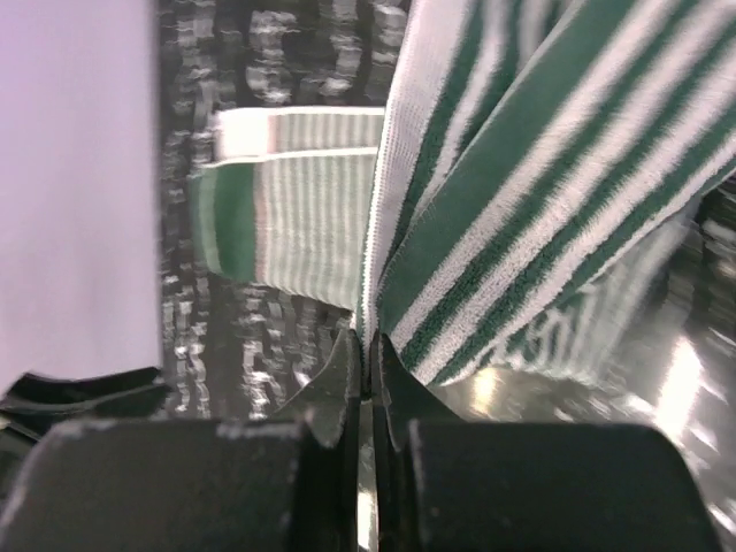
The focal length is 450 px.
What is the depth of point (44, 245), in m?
0.60
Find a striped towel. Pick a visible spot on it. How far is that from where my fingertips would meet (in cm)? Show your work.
Where the fingertips would meet: pixel (367, 339), depth ≈ 14.9 cm
Striped towel: pixel (280, 206), depth ≈ 50.3 cm
Ahead = object depth − fingertip depth = 50.3 − 14.9 = 35.4 cm
Right of the fingertips ≈ -10.2 cm
Down from the fingertips ≈ -10.2 cm
Distance = √(ahead² + right² + down²) = √(35.4² + (-10.2)² + (-10.2)²) = 38.2 cm
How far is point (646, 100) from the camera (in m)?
0.27
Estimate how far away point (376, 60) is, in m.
0.40
